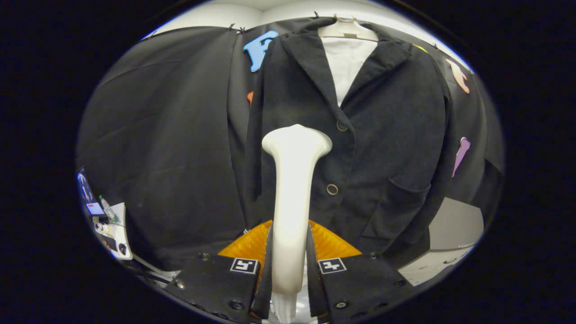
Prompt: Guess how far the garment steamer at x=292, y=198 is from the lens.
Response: It's roughly 0.13 metres from the lens.

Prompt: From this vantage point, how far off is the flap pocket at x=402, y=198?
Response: Its depth is about 0.19 metres.

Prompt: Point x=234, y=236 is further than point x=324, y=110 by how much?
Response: That's about 0.94 metres.

